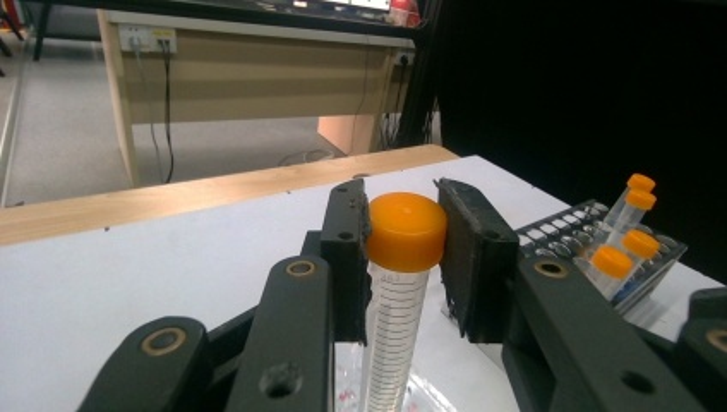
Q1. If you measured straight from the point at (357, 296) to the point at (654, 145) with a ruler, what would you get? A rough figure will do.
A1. I get 1.16 m.

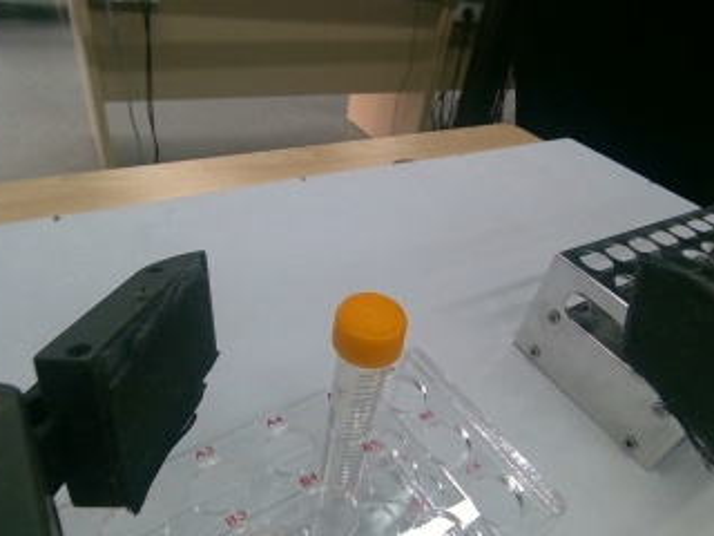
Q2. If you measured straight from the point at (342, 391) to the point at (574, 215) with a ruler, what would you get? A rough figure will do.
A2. I get 0.40 m.

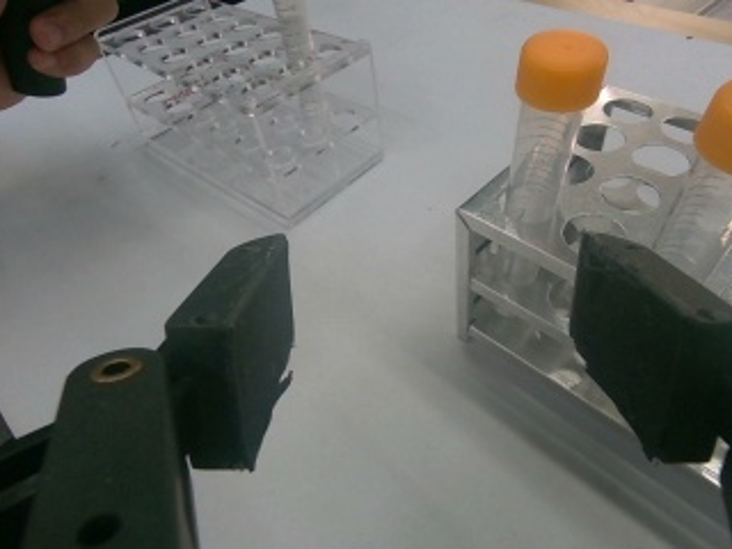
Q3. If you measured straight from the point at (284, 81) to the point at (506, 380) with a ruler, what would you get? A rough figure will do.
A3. I get 0.17 m.

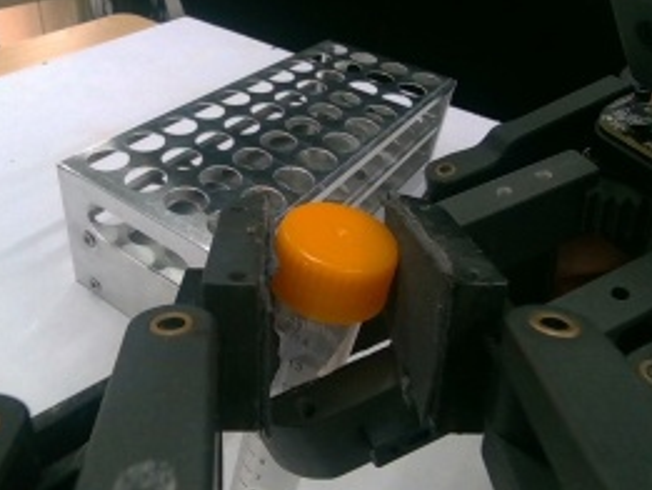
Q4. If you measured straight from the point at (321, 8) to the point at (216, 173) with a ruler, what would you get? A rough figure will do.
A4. I get 1.06 m.

